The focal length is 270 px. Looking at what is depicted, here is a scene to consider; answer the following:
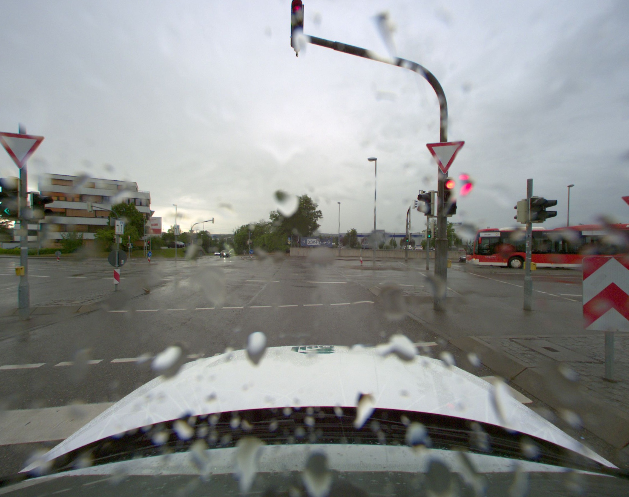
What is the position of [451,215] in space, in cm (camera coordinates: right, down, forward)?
(317, -76, 619)

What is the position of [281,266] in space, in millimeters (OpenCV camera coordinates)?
(-2612, 1444, 21127)

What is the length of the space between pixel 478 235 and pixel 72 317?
2298cm

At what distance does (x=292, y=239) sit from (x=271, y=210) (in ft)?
45.8

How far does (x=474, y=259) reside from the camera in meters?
20.2

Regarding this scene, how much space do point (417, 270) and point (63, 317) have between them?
681 inches

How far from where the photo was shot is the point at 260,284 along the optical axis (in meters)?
11.0

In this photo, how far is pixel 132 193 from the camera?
59596mm

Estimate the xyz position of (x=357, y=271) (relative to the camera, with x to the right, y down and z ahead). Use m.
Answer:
(2.71, 1.42, 17.01)

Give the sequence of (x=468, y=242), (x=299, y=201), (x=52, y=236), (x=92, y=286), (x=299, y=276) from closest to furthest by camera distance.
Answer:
(x=92, y=286) → (x=299, y=276) → (x=468, y=242) → (x=299, y=201) → (x=52, y=236)

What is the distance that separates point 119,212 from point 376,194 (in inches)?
2213

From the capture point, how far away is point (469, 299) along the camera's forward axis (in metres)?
7.62

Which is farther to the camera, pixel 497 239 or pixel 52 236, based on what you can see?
pixel 52 236

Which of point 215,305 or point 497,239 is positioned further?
point 497,239

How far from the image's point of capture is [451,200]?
6.14 metres

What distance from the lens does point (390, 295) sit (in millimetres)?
7544

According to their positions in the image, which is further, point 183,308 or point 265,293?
point 265,293

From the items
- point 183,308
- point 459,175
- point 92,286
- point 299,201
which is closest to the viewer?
point 459,175

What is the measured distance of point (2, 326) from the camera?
5.23 m

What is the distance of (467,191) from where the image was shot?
6207 mm

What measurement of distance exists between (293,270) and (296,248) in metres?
28.0

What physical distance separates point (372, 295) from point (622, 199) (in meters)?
7.20

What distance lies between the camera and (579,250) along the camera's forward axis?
65.7ft
